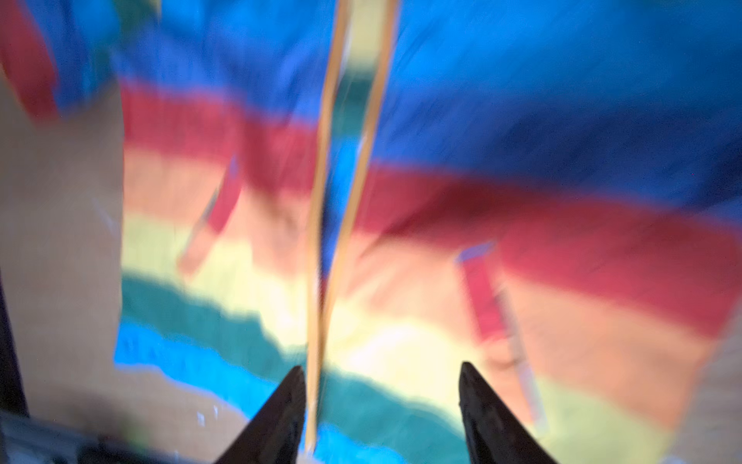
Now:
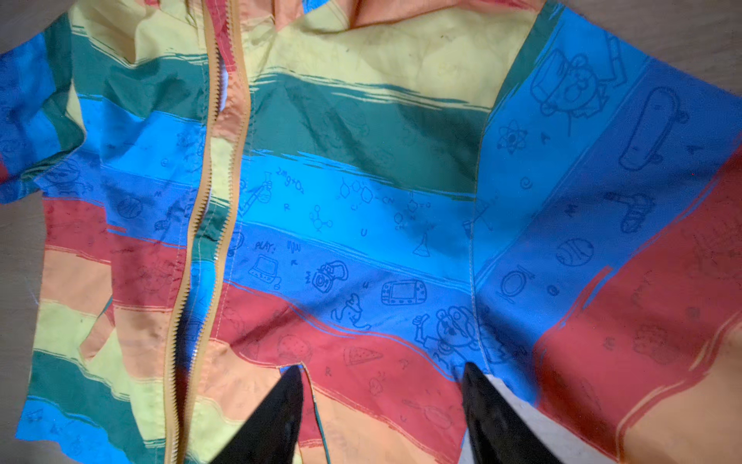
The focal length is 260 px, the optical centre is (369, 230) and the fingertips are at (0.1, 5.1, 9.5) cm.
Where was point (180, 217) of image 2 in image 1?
[311, 83]
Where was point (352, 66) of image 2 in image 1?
out of view
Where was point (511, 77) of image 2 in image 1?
out of view
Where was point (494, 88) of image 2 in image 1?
out of view
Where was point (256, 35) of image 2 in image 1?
out of view
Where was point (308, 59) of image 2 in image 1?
out of view
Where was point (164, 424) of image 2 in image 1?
[307, 329]
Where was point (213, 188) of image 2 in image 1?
[354, 40]
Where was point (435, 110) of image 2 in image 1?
out of view
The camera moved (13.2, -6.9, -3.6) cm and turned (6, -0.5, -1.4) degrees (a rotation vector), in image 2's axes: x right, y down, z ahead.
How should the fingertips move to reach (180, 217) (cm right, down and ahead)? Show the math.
In image 1: (311, 83)
Lens distortion: small
With the camera's turn undone = (311, 83) rotated by (-6, 0.5, 1.4) degrees = (319, 116)
Shift in x = 319 - 180 = 139 px
Pixels from centre = 319 - 369 = -50 px
Depth = (focal length * move right - pixels from centre * move ahead) / shift = (260 * 13.2 - (-50) * (-3.6)) / 139 = (3432 - 180) / 139 = 3252 / 139 = 23.4 cm
Right of the camera = (x - centre x) * depth / focal length = (180 - 369) * 23.4 / 260 = -17.0 cm
Down from the camera = (y - centre y) * depth / focal length = (217 - 230) * 23.4 / 260 = -1.2 cm
Offset = (right, down, depth) - fingertips = (-17.0, -1.2, 23.4) - (0.1, 5.1, 9.5) = (-17.1, -6.3, 13.9) cm
Would the fingertips close on that exact spot? no
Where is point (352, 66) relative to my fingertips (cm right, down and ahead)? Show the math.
In image 1: out of view, so can't triangulate
Depth by eye: about 18.4 cm
Right of the camera: about -1.2 cm
Down from the camera: about -10.8 cm
Offset = (right, down, depth) - fingertips = (-1.2, -10.8, 18.4) - (0.1, 5.1, 9.5) = (-1.3, -15.9, 8.9) cm
Would the fingertips close on that exact spot? no
